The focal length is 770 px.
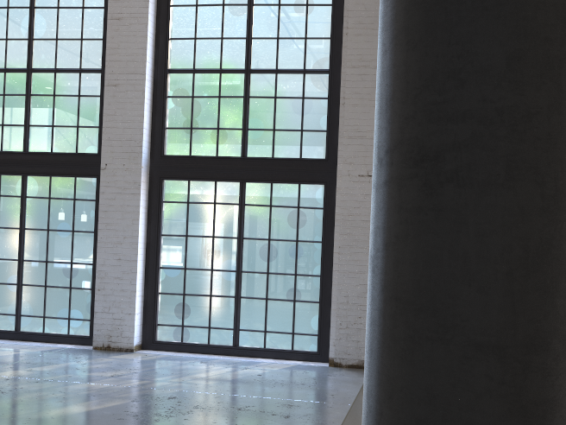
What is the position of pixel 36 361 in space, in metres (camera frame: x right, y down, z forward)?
(-2.78, 1.68, 8.65)

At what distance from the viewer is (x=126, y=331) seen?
31.6 ft

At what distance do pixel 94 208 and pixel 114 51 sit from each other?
204cm

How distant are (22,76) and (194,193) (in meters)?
2.89

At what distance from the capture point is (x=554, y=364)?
143 cm

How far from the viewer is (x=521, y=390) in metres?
1.42

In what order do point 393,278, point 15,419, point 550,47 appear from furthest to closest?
1. point 15,419
2. point 393,278
3. point 550,47

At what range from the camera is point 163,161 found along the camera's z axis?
9.90 m

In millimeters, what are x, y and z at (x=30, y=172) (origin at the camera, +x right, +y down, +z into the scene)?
(-3351, -530, 10259)

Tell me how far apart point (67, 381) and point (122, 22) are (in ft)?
15.2

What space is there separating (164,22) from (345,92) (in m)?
2.61

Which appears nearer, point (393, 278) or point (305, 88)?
point (393, 278)

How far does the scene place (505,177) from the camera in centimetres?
144

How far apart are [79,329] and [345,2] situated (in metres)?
5.38

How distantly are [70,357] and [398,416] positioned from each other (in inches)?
318

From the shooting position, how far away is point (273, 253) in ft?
31.6

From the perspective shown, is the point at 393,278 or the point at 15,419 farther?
the point at 15,419

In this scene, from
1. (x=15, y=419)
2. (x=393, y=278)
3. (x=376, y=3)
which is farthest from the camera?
(x=376, y=3)

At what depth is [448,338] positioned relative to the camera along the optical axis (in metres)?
1.46

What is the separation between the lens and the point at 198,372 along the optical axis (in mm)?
8330

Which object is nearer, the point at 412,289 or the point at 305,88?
the point at 412,289

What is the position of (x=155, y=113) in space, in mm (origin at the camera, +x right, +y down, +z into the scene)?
(-1639, -1271, 9942)

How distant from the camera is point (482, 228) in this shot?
4.74 ft
